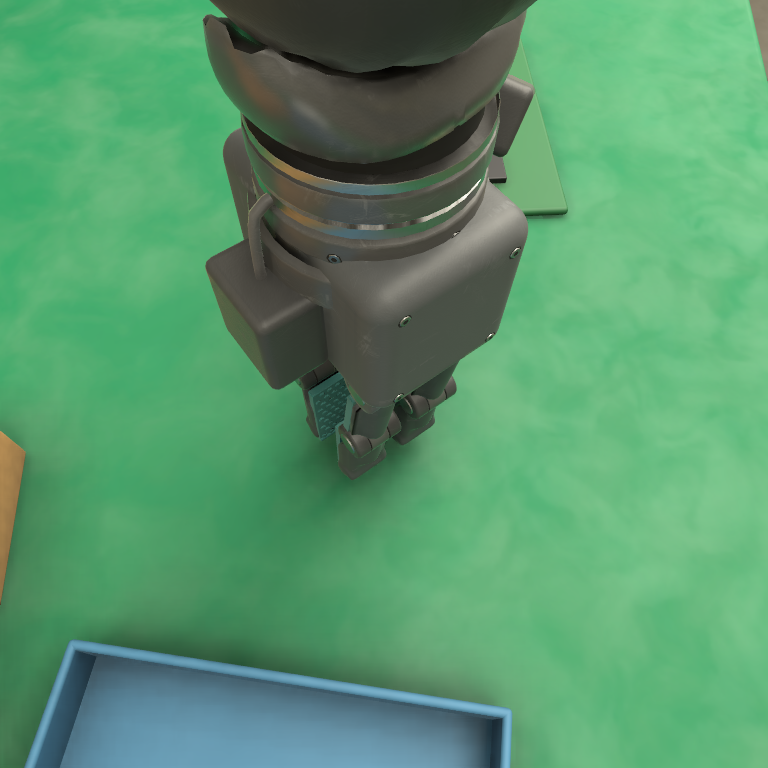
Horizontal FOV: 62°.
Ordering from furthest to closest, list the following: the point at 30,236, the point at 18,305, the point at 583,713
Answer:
the point at 30,236 → the point at 18,305 → the point at 583,713

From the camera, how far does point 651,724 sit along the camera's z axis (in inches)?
10.74

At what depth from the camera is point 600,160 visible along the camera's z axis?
436 mm

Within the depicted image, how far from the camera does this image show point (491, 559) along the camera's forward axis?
0.305 metres

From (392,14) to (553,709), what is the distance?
0.274m

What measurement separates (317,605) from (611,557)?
141mm

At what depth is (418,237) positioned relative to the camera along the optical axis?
15.8cm

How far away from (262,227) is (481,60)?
7.1cm

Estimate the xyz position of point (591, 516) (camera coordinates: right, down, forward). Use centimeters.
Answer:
(10.2, 6.5, 31.6)

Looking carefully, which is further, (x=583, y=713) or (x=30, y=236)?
(x=30, y=236)

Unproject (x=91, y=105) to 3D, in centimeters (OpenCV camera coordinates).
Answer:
(-20.7, -19.7, 45.4)

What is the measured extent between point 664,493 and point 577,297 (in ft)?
0.407

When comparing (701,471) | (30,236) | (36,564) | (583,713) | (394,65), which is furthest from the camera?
(30,236)

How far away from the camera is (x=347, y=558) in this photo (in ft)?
0.998

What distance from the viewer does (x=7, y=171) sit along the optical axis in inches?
16.59

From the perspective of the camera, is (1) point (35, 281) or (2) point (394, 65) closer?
(2) point (394, 65)

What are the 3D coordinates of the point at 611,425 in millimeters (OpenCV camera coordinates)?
(121, 22, 340)

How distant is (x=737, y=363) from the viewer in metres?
0.360

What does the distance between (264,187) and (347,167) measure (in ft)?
0.096

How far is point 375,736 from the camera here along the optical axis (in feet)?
0.870

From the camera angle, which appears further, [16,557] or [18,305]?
[18,305]

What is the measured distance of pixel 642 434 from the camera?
0.338 meters
